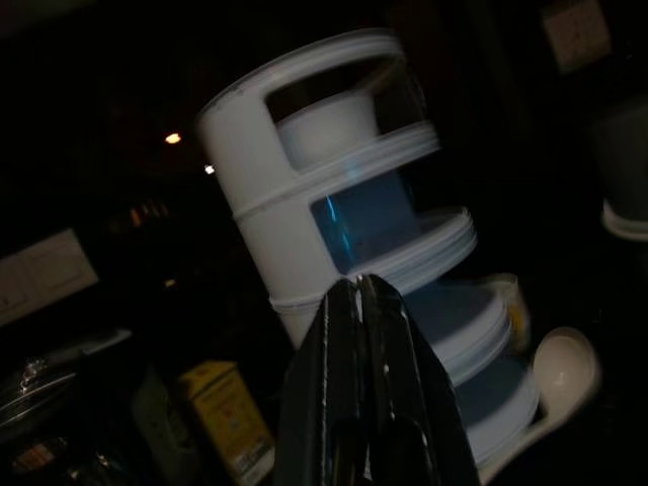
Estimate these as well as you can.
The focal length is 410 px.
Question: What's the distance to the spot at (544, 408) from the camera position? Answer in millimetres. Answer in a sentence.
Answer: The spot at (544, 408) sits about 430 mm away.

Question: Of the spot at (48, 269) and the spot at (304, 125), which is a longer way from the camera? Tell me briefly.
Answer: The spot at (48, 269), by depth.

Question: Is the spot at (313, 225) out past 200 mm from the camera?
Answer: yes

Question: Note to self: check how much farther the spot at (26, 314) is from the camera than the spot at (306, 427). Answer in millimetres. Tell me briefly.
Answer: Roughly 502 mm farther from the camera.

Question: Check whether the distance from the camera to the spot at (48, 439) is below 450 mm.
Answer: yes

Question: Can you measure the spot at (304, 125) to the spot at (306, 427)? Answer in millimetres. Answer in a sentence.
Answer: My estimate is 361 mm.

